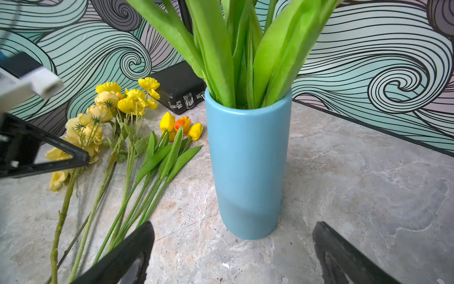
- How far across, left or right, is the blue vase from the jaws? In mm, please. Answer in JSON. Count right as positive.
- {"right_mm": 15}
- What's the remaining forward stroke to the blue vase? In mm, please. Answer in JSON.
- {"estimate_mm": 59}
